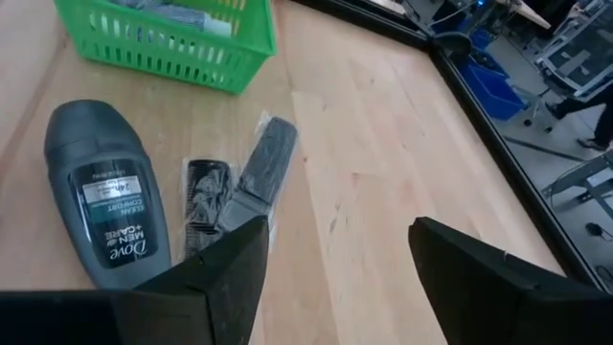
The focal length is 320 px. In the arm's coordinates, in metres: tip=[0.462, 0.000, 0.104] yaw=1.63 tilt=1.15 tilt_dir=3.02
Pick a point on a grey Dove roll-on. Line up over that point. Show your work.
Grey Dove roll-on: pixel (105, 207)
Where the gripper would land: (256, 323)
Offset right in the picture ≈ -0.089 m
Offset up in the picture ≈ 0.029 m
Picture right, in the arm's axes = (cos(yaw), sin(yaw)) = (cos(1.63), sin(1.63)) = (-0.059, 0.998)
Picture up, in the arm's axes = (-sin(yaw), cos(yaw)) = (-0.998, -0.059)
Move = offset right · picture right + offset up · picture up = -0.089 · (-0.059, 0.998) + 0.029 · (-0.998, -0.059) = (-0.024, -0.091) m
Goal = tip + move = (0.462, 0.000) + (-0.024, -0.091) = (0.438, -0.091) m
Distance to move = √((-0.024)² + (-0.091)²) = 0.094 m
Lined up before the move (within 0.02 m)? 0.094 ≥ 0.02, so no
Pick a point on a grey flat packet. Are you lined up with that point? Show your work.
Grey flat packet: pixel (261, 165)
Where the gripper would land: (256, 323)
Offset right in the picture ≈ -0.013 m
Offset up in the picture ≈ 0.112 m
Picture right, in the arm's axes = (cos(yaw), sin(yaw)) = (cos(1.63), sin(1.63)) = (-0.059, 0.998)
Picture up, in the arm's axes = (-sin(yaw), cos(yaw)) = (-0.998, -0.059)
Move = offset right · picture right + offset up · picture up = -0.013 · (-0.059, 0.998) + 0.112 · (-0.998, -0.059) = (-0.111, -0.020) m
Goal = tip + move = (0.462, 0.000) + (-0.111, -0.020) = (0.351, -0.020) m
Distance to move = √((-0.111)² + (-0.020)²) = 0.113 m
Lined up (within 0.02 m)? 0.113 ≥ 0.02, so no
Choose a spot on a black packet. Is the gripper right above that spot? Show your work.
Black packet: pixel (207, 192)
Where the gripper would land: (256, 323)
Offset right in the picture ≈ -0.047 m
Offset up in the picture ≈ 0.075 m
Picture right, in the arm's axes = (cos(yaw), sin(yaw)) = (cos(1.63), sin(1.63)) = (-0.059, 0.998)
Picture up, in the arm's axes = (-sin(yaw), cos(yaw)) = (-0.998, -0.059)
Move = offset right · picture right + offset up · picture up = -0.047 · (-0.059, 0.998) + 0.075 · (-0.998, -0.059) = (-0.072, -0.051) m
Goal = tip + move = (0.462, 0.000) + (-0.072, -0.051) = (0.390, -0.051) m
Distance to move = √((-0.072)² + (-0.051)²) = 0.088 m
Lined up (within 0.02 m)? 0.088 ≥ 0.02, so no
